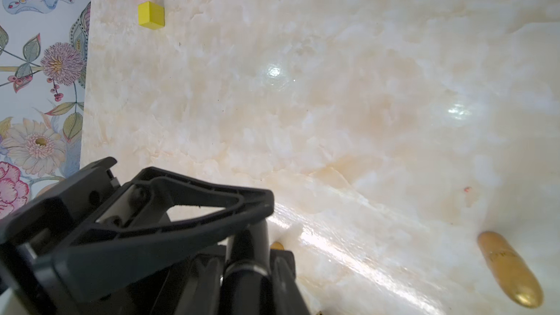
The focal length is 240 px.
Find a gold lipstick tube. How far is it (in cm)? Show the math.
Position in the image: (509, 270)
Opposite edges: (495, 280), (523, 260)
Size in the image = √((523 - 495)² + (280 - 260)²) = 34 px
Real size ≈ 2.2 cm
Depth = focal length × real size / size in the image = 240 × 2.2 / 34 = 15.5 cm
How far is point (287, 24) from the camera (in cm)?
28.2
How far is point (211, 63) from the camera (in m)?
0.35
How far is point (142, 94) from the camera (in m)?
0.45
